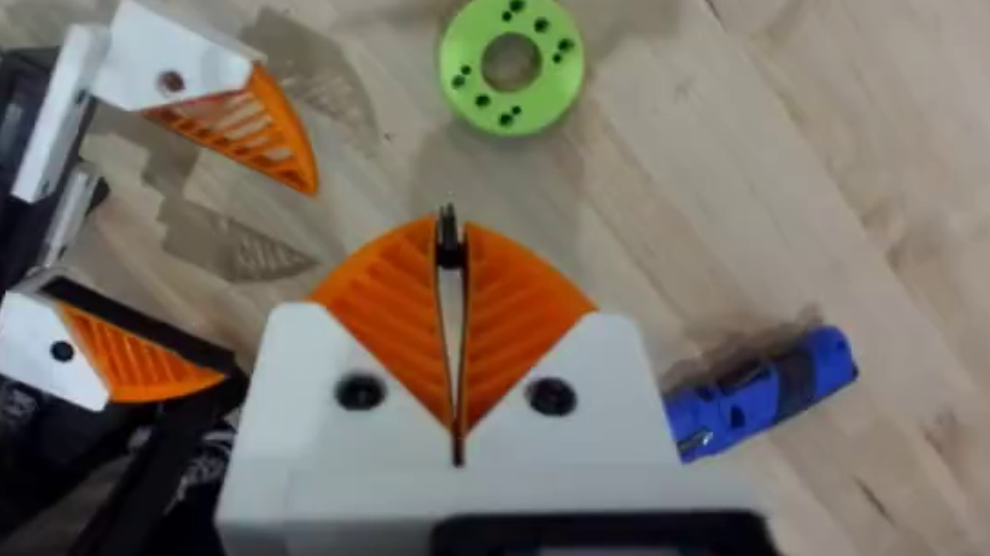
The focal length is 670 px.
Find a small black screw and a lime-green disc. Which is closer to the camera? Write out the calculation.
Small black screw: pixel (551, 398), depth ≈ 13.3 cm
Lime-green disc: pixel (511, 10), depth ≈ 40.1 cm
Depths: 13.3 < 40.1
Closer to the camera: small black screw
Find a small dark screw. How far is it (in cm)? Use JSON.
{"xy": [61, 349], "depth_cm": 29.7}
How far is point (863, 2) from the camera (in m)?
0.41
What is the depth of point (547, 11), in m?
0.40
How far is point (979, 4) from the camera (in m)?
0.41
